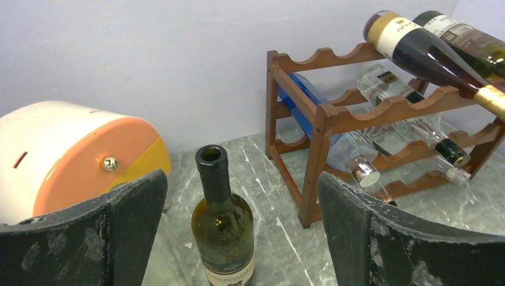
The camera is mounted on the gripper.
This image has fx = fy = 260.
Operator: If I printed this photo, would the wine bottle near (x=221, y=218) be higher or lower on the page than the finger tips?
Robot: In the photo, the wine bottle near (x=221, y=218) appears lower than the finger tips.
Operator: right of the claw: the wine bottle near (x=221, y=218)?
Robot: No
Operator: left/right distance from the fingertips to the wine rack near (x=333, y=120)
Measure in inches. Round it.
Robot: Probably 4 in to the right.
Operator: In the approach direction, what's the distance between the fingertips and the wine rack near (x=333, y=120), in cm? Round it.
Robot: It's 16 cm.
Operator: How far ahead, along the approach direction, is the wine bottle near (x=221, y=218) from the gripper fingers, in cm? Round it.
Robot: Estimated 3 cm.
